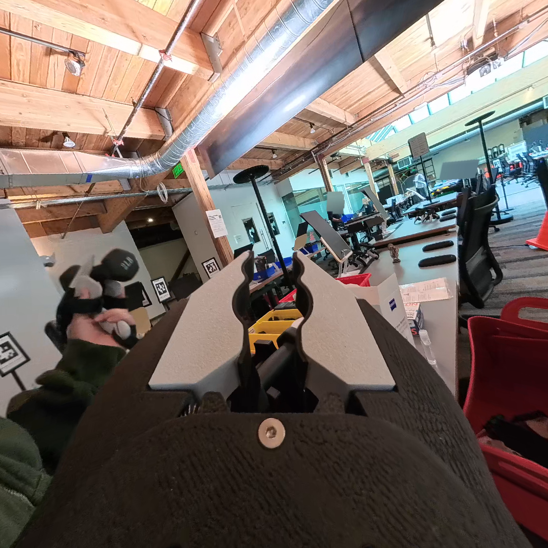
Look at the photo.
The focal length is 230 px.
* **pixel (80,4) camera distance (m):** 1.64
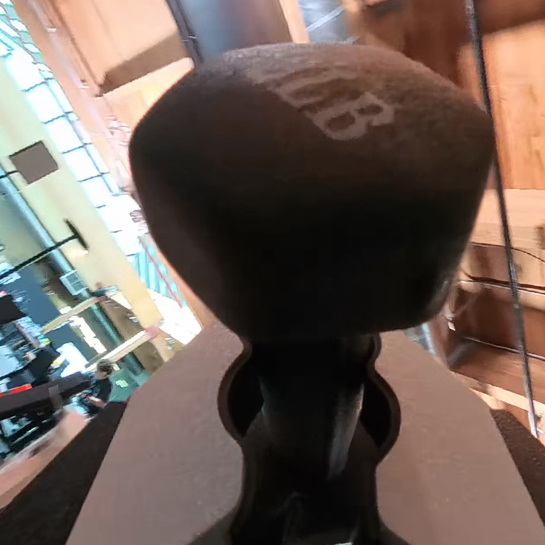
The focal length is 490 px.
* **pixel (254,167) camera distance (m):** 0.07
